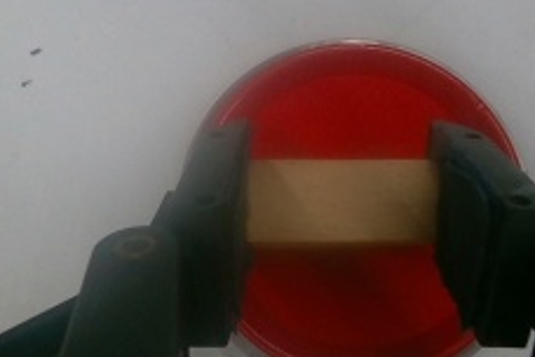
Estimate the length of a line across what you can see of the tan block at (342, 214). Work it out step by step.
Real size: about 1.5 cm
Opposite edges: (342, 160), (342, 247)
Size in the image = 247 - 160 = 87 px
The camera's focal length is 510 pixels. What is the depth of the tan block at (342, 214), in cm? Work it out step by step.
Distance = focal length * real size / size in the image = 510 * 1.5 / 87 = 8.8 cm
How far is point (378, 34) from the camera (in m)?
0.14
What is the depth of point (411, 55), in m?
0.12
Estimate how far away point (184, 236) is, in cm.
7.2
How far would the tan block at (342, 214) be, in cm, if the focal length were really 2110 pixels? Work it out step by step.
Distance = focal length * real size / size in the image = 2110 * 1.5 / 87 = 36.4 cm
